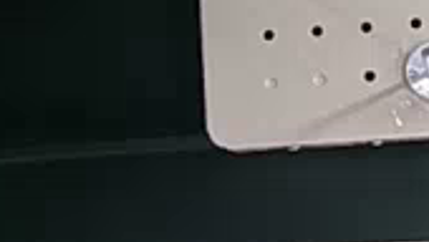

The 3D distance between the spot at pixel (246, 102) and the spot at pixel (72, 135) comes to 136 mm.
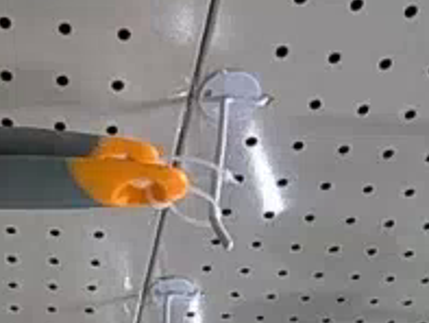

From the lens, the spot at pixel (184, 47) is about 240 mm away.
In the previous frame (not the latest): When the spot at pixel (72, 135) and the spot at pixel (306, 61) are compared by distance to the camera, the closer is the spot at pixel (306, 61).
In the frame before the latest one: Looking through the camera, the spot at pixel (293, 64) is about 325 mm away.
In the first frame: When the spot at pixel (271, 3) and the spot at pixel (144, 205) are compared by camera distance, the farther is the spot at pixel (144, 205).
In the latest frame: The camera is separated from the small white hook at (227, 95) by 261 mm.
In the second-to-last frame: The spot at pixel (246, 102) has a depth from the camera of 328 mm.
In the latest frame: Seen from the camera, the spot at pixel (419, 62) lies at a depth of 274 mm.
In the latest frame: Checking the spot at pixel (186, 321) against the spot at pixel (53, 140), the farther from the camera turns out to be the spot at pixel (186, 321).
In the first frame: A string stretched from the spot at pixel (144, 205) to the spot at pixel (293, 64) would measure 144 mm.
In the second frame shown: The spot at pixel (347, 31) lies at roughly 253 mm from the camera.
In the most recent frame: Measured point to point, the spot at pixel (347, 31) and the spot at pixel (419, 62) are 49 mm apart.
